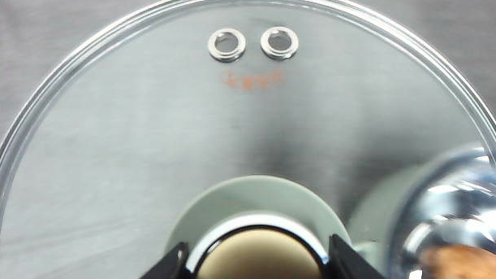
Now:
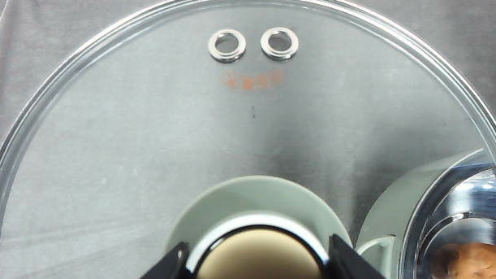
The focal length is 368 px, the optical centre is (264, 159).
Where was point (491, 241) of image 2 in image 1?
[472, 243]
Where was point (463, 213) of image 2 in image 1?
[445, 215]
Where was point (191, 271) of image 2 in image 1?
on the gripper
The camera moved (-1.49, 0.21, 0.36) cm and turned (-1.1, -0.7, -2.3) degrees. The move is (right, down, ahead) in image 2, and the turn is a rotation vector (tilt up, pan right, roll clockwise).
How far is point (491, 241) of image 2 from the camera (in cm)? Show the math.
Match in image 1: (472, 243)
Lens distortion: small
Without the rotation = (472, 243) rotated by (1.1, 0.7, 2.3) degrees = (474, 245)
Shift in x = 474 - 491 = -17 px
Pixels from centre = 474 - 264 = 210 px
Depth = (focal length * move right - pixels from centre * move ahead) / shift = (368 * (-1.49) - 210 * 0.36) / (-17) = (-548.32 - 75.6) / (-17) = -623.92 / (-17) = 36.7 cm
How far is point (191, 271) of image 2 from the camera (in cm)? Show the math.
Match in image 1: it moves with the camera, so can't triangulate
Depth ≈ 9.6 cm
